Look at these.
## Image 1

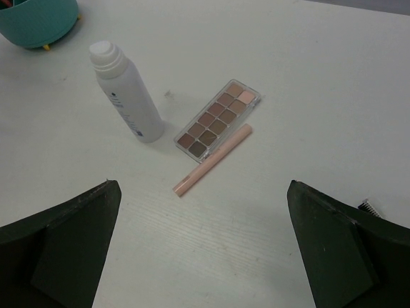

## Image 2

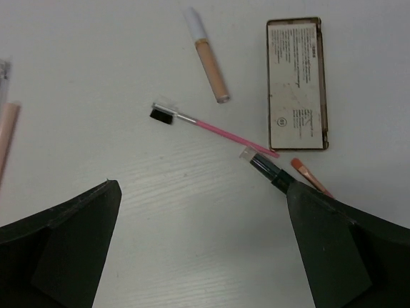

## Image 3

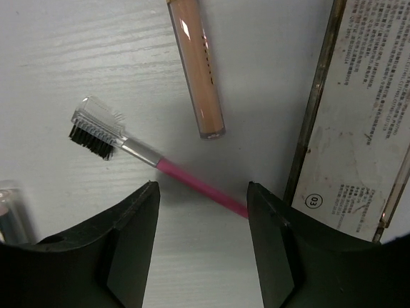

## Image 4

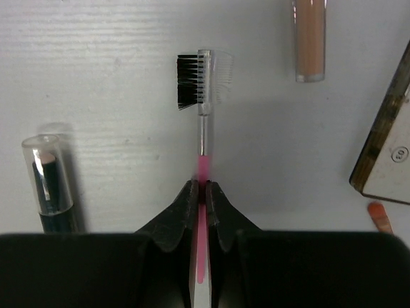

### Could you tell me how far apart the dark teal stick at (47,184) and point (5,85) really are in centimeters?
About 5.0 centimetres.

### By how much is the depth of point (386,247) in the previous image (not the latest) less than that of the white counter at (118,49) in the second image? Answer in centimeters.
25.6 centimetres.

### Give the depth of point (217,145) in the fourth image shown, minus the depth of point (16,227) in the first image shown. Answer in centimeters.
5.9 centimetres.

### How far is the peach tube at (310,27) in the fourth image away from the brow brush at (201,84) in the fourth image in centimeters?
About 5.2 centimetres.

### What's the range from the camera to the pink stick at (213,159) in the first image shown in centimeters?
About 35.6 centimetres.

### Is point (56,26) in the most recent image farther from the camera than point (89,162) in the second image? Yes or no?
No.

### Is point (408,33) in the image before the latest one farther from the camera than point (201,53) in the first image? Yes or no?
No.

